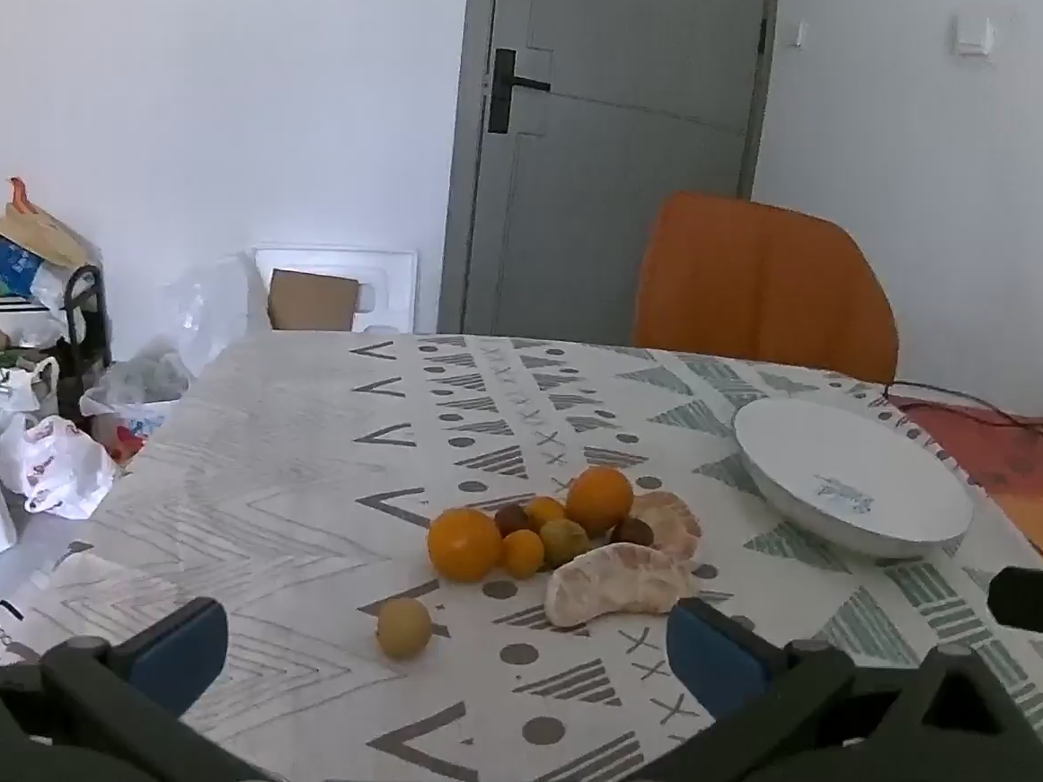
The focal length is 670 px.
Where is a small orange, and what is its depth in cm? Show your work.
Location: (464, 544)
Endpoints: (427, 544), (501, 544)
Size in the image = 501 - 427 = 74 px
True size: about 3.9 cm
Depth = focal length * true size / size in the image = 670 * 3.9 / 74 = 35.3 cm
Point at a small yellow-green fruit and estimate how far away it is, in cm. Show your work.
Location: (404, 625)
Endpoints: (404, 597), (404, 659)
Size in the image = 659 - 597 = 62 px
True size: about 2.9 cm
Depth = focal length * true size / size in the image = 670 * 2.9 / 62 = 31.3 cm
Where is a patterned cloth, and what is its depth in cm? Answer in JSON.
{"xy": [295, 479], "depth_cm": 41.9}
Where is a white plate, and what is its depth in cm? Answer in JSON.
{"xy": [844, 475], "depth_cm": 48.0}
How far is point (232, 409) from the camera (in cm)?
49.9
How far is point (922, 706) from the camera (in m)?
0.066
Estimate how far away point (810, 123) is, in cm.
143.4
